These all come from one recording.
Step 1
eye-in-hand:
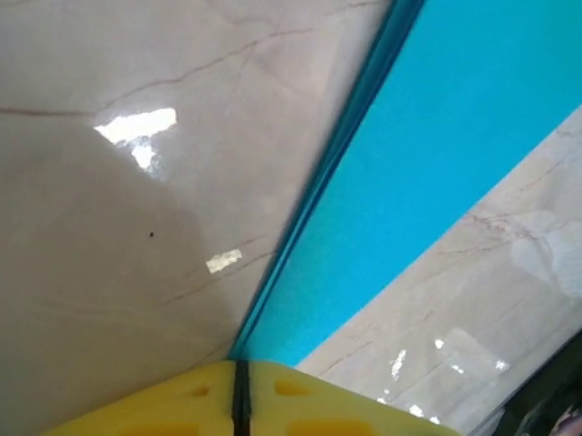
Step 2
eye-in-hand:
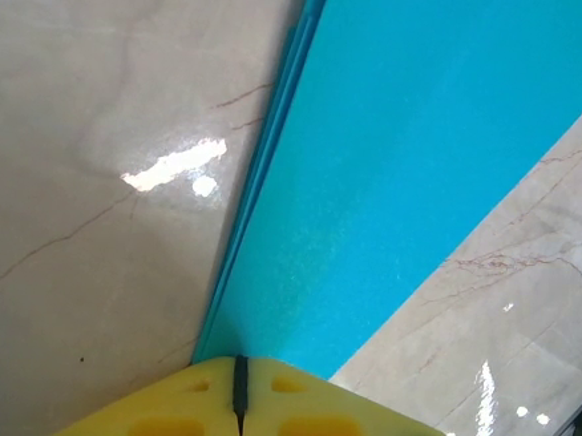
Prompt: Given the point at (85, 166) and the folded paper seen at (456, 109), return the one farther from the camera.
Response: folded paper seen at (456, 109)

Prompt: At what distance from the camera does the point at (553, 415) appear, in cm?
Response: 25.2

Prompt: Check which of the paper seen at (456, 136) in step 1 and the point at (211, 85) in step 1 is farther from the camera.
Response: paper seen at (456, 136) in step 1

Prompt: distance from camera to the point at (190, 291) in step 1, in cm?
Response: 7.5

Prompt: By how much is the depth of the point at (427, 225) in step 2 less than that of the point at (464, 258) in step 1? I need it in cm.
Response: 3.0

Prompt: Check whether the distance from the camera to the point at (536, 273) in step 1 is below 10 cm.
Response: Nope.

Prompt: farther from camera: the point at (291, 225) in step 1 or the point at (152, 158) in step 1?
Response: point at (291, 225) in step 1

